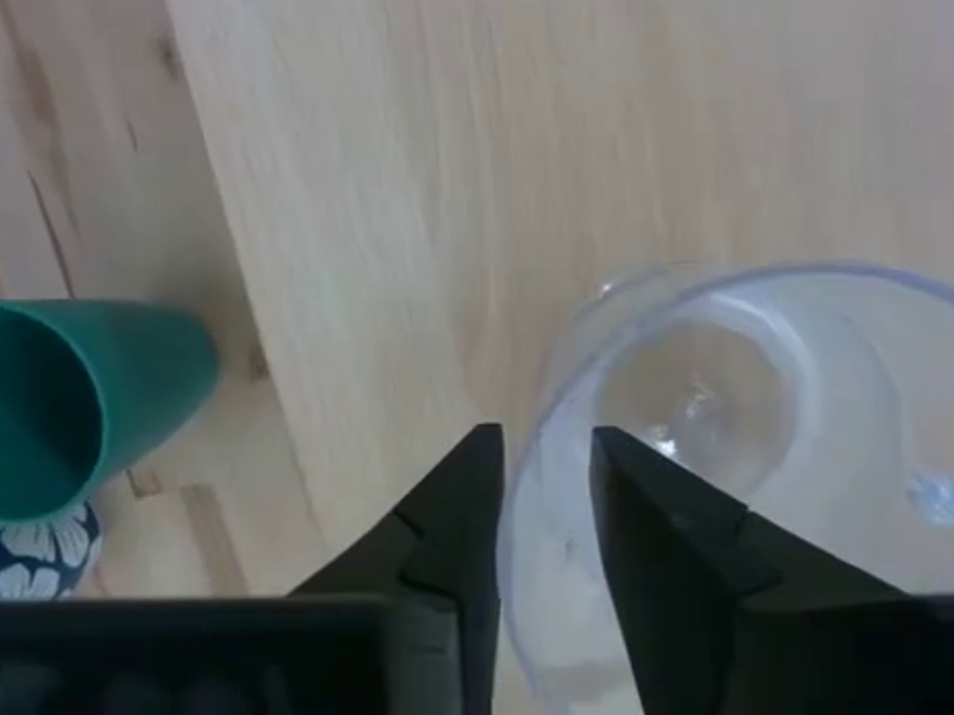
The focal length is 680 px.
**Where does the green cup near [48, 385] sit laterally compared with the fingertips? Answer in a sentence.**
Compared with the fingertips, the green cup near [48, 385] sits off to the side by 20 cm left.

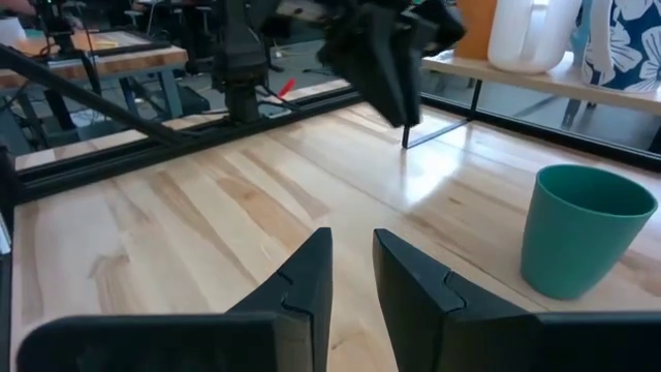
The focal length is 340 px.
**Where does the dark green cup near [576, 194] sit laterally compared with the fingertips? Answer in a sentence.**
Compared with the fingertips, the dark green cup near [576, 194] sits off to the side by 21 cm right.

